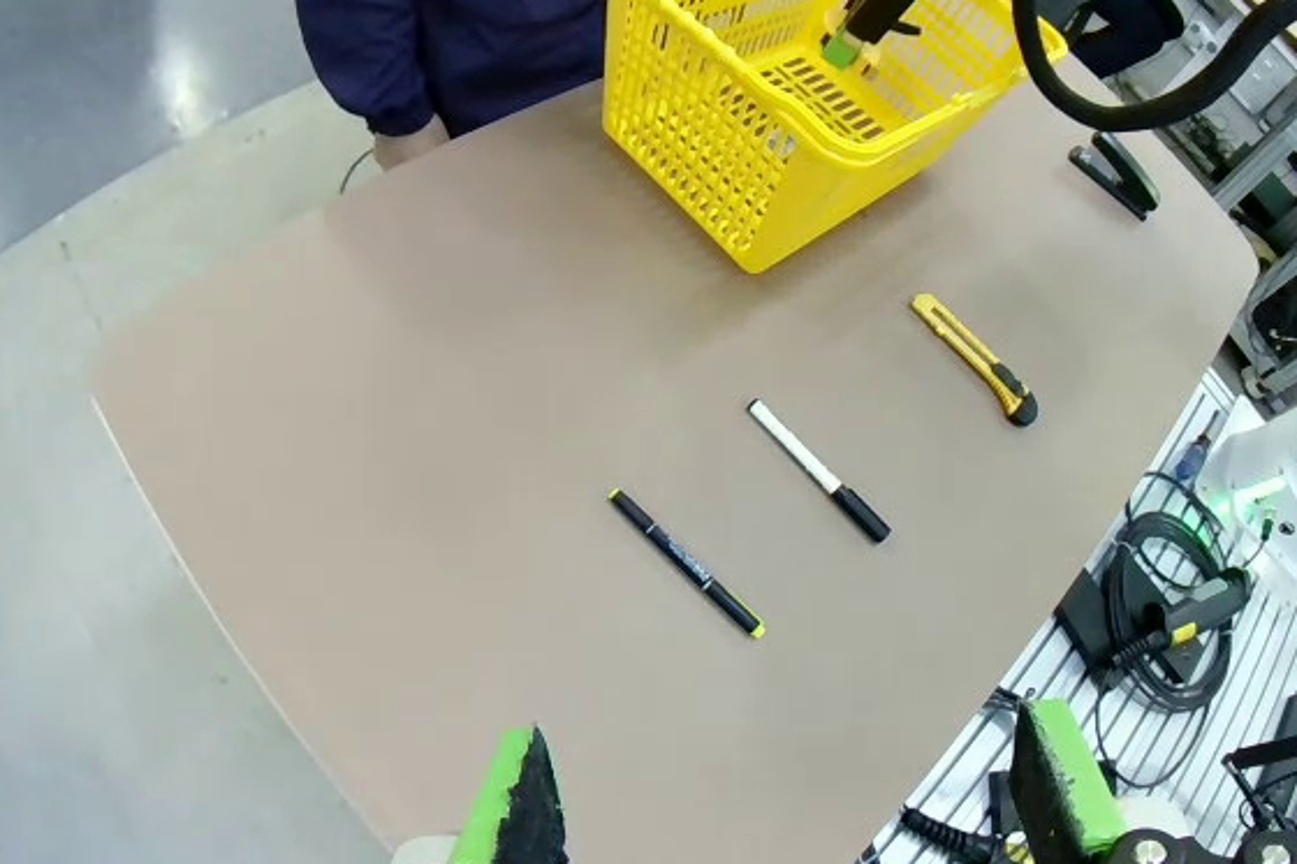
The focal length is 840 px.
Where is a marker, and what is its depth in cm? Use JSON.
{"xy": [837, 489], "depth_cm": 59.6}
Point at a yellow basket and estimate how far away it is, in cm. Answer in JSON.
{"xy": [765, 140], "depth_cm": 51.6}
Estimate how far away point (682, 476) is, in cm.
56.8
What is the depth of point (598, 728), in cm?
48.7
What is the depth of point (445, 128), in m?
0.816
